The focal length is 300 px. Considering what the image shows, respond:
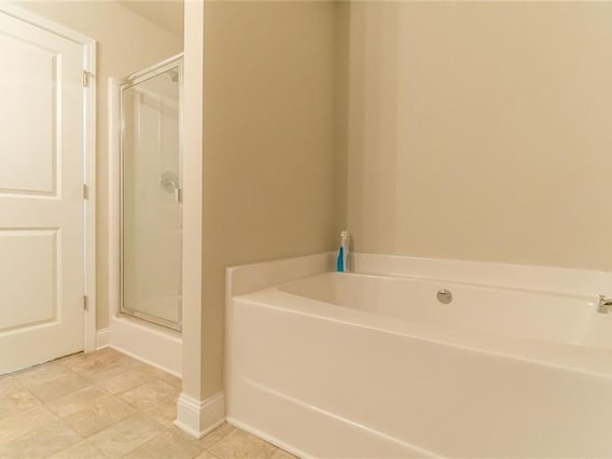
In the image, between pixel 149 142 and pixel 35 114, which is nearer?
pixel 35 114

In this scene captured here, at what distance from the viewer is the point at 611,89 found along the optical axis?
1146 mm

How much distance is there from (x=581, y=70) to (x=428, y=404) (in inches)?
55.6

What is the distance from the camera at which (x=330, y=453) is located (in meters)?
0.93

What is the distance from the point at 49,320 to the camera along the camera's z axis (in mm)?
1706

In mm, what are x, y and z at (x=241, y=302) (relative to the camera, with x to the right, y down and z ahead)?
(-242, 276, 1149)

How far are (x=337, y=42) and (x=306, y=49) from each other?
35 centimetres

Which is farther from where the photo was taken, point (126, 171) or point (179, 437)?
point (126, 171)

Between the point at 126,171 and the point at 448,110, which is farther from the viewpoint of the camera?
the point at 126,171

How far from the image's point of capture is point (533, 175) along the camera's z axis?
1.30 meters

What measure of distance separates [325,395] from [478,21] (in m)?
1.73

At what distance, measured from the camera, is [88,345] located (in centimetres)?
182

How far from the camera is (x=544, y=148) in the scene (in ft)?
4.18

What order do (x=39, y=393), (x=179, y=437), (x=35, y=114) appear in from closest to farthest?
(x=179, y=437)
(x=39, y=393)
(x=35, y=114)

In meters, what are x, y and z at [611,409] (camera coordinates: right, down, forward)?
(0.60, 0.35, 0.58)

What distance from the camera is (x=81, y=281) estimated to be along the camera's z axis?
1.83m

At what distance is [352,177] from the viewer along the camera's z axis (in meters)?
1.81

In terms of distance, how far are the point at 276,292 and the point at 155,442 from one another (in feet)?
2.14

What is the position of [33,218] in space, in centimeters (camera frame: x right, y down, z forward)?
(-146, -6, 164)

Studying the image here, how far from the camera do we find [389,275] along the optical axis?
1.63 metres

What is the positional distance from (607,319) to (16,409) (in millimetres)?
2213

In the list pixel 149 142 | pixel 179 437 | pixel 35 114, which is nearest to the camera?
pixel 179 437

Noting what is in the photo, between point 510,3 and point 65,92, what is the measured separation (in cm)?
233
